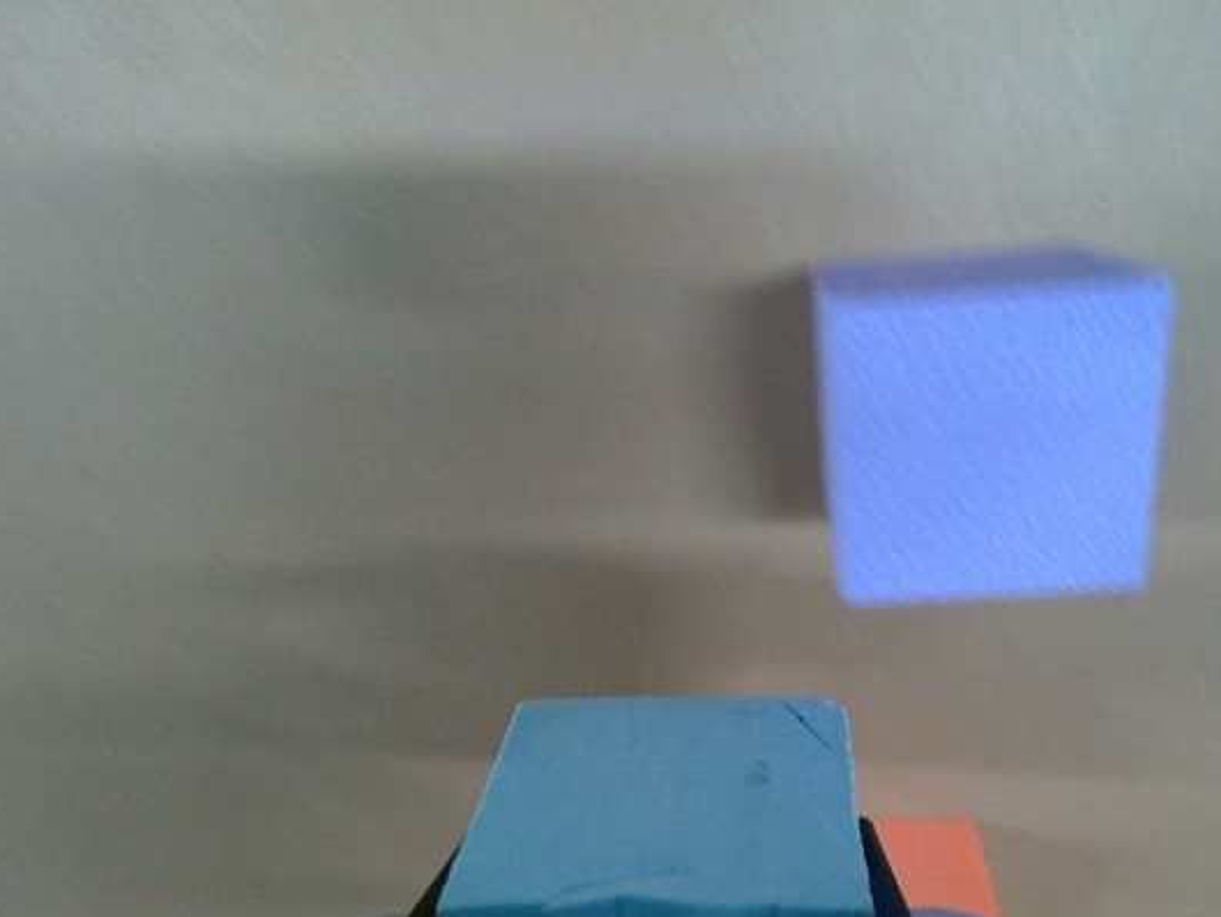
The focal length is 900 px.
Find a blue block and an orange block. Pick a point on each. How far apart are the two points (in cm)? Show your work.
Blue block: at (994, 383), depth: about 15.6 cm
Orange block: at (938, 858), depth: about 27.5 cm
Difference across the image: about 12.7 cm
Depth difference = 27.5 - 15.6 = 11.9 cm
Distance = sqrt(difference across the image^2 + depth difference^2) = sqrt(12.7^2 + 11.9^2) = 17.4 cm
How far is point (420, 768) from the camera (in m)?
0.28
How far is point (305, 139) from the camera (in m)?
0.21
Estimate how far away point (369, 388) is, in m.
0.23
